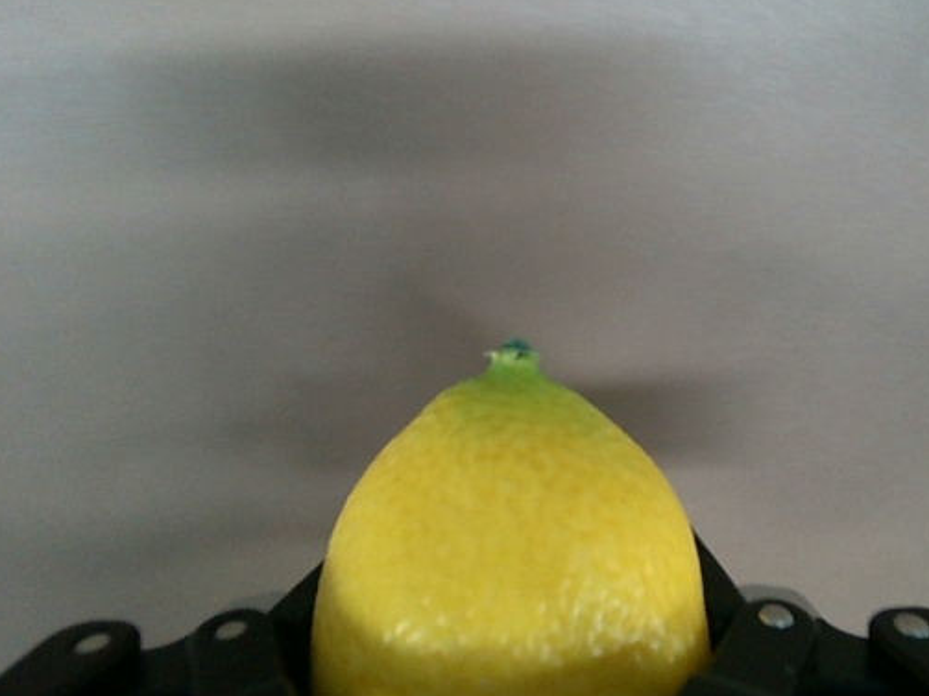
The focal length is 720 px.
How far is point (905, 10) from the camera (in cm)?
16.7
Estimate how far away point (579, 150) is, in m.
0.178
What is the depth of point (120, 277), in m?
0.188
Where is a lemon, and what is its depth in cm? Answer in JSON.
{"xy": [514, 567], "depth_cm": 9.4}
